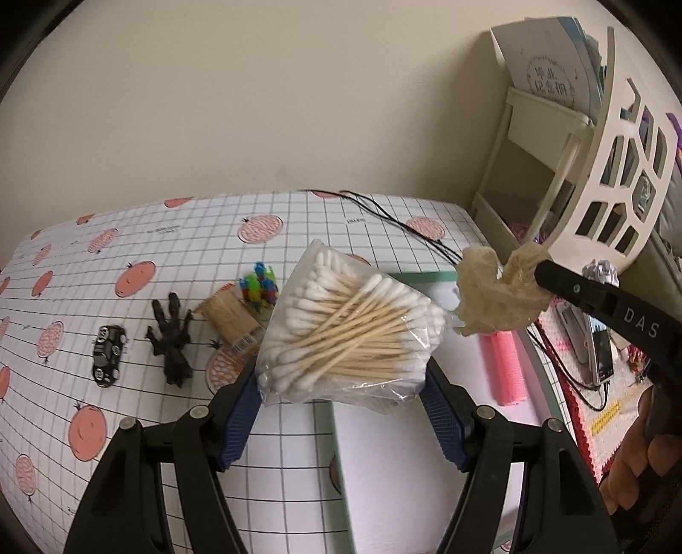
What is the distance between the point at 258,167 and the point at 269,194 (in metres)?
0.098

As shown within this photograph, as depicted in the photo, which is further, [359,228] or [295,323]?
[359,228]

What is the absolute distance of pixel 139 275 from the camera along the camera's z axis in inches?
11.11

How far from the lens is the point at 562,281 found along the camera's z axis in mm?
118

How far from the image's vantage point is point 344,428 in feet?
0.645

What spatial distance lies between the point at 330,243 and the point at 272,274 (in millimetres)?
120

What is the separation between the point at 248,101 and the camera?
355mm

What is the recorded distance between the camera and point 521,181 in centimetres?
47.5

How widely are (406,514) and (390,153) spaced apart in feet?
1.810

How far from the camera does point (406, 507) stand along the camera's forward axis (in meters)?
0.152

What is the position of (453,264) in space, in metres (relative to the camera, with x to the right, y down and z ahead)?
(0.162, -0.041, 0.348)

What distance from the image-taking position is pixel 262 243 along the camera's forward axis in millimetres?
339

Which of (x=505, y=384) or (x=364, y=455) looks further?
(x=505, y=384)

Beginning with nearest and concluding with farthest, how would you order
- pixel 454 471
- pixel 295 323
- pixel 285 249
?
pixel 295 323 < pixel 454 471 < pixel 285 249

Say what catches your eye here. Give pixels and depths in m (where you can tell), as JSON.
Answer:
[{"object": "black toy car", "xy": [109, 356]}, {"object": "table", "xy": [171, 239], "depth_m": 0.334}, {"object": "tray", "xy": [398, 476], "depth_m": 0.171}]

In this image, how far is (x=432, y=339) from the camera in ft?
0.344

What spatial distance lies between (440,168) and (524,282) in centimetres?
43.1

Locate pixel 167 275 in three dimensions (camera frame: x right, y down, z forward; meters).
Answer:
(-0.224, -0.023, 0.287)
